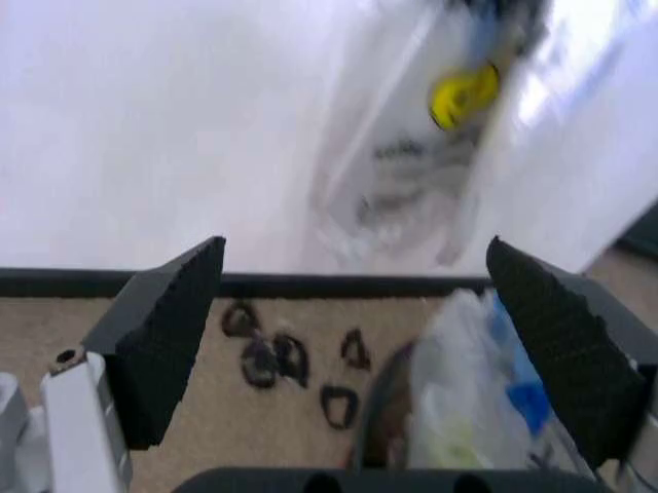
Would the surface at 567,100 be more than 6 inches from the camera in this shot? Write 1 for yes and 0 for no.
Answer: 1
Can you estimate how far the surface at 502,46 is from the surface at 360,283 (inches)?
Answer: 14.8 inches
How far from the camera would you say the surface at 180,441 is (inches)?
Answer: 18.5 inches
Now determine: the surface at 84,248 or the surface at 357,70, which is farther from the camera?
Answer: The surface at 84,248
